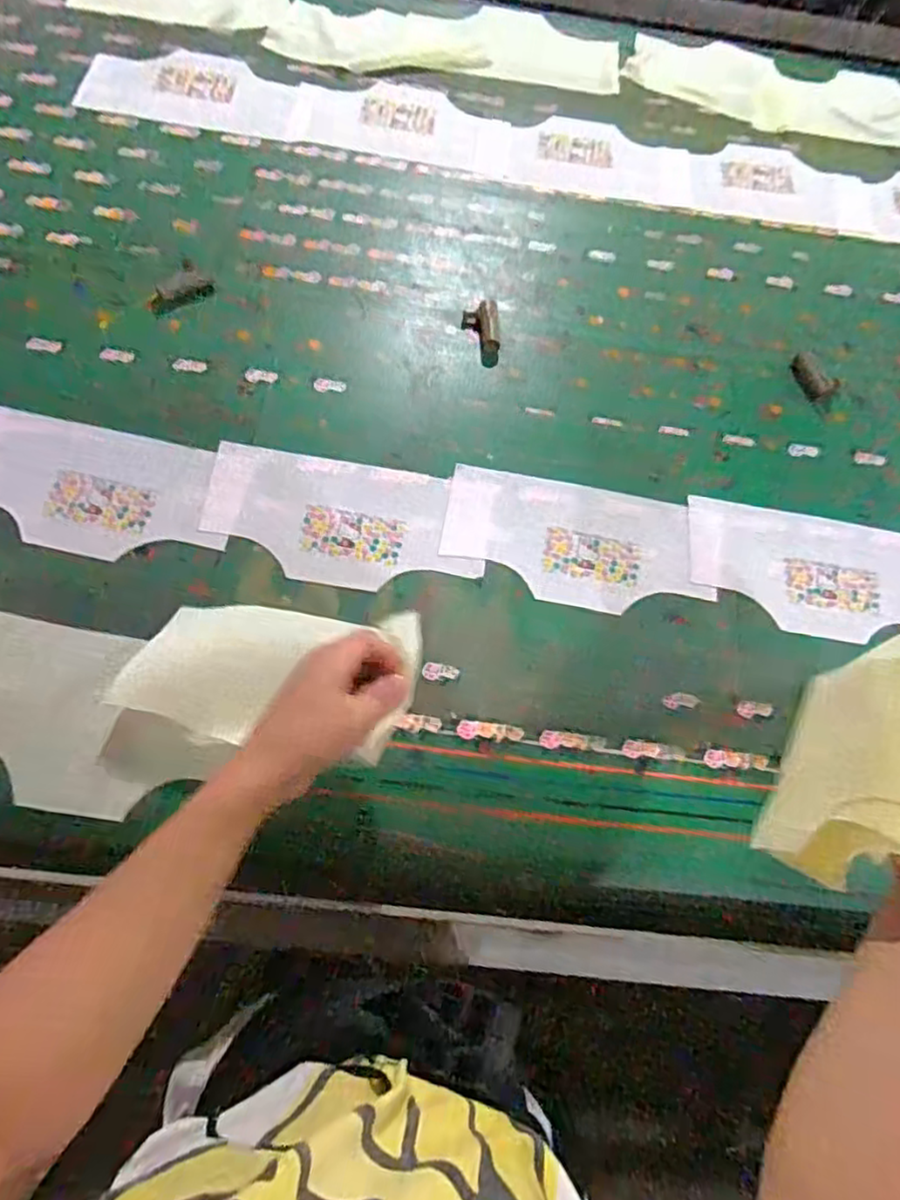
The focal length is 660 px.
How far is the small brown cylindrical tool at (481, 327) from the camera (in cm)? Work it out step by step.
Edges: (482, 299), (488, 368)
Physical size across the view ≈ 8.0 cm
Size in the image = √((488 - 482)² + (368 - 299)²) = 69 px
Distance from the camera = focal length × physical size / size in the image = 660 × 8.0 / 69 = 76.5 cm
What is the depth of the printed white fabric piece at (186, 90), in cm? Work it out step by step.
Edges: (85, 73), (294, 107)
Physical size across the view ≈ 27.7 cm
Size in the image = √((294 - 85)² + (107 - 73)²) = 212 px
Distance from the camera = focal length × physical size / size in the image = 660 × 27.7 / 212 = 86.2 cm
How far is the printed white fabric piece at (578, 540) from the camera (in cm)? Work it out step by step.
Edges: (441, 533), (716, 589)
Physical size across the view ≈ 29.1 cm
Size in the image = √((716 - 441)² + (589 - 533)²) = 281 px
Distance from the camera = focal length × physical size / size in the image = 660 × 29.1 / 281 = 68.3 cm
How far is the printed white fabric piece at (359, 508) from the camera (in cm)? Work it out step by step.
Edges: (200, 515), (484, 564)
Physical size across the view ≈ 29.3 cm
Size in the image = √((484 - 200)² + (564 - 515)²) = 288 px
Distance from the camera = focal length × physical size / size in the image = 660 × 29.3 / 288 = 67.1 cm
